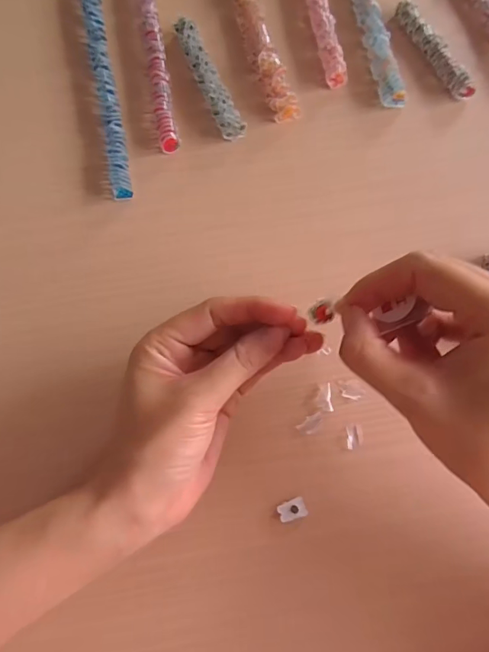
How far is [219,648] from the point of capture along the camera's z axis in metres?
0.241

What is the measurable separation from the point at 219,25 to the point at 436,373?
1.060ft

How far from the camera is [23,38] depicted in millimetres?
347

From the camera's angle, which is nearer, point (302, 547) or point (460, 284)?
point (460, 284)

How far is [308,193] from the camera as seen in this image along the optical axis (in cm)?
33.9

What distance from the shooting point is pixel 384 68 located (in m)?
0.336

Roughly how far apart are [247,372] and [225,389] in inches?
0.53

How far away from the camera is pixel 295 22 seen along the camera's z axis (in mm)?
362

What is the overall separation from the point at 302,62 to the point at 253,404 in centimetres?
26.5

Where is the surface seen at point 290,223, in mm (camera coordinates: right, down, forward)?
(34, -76, 340)

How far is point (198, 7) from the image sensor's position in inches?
14.37

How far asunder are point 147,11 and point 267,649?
429 millimetres

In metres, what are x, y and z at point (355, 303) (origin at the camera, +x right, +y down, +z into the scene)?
(0.052, -0.010, 0.214)

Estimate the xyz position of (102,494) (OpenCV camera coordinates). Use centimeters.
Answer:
(-6.4, 7.7, 20.7)

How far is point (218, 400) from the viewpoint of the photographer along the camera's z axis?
0.216 meters

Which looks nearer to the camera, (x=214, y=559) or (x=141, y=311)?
(x=214, y=559)

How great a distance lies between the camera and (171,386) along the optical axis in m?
0.215

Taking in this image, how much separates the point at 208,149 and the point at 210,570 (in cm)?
27.3

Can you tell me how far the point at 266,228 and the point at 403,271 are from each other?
0.157 metres

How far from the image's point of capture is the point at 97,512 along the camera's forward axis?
0.205 metres

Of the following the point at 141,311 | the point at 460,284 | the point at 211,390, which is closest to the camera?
the point at 460,284

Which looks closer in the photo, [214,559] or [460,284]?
[460,284]

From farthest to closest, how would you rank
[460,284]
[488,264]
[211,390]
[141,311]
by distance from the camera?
[141,311] → [488,264] → [211,390] → [460,284]
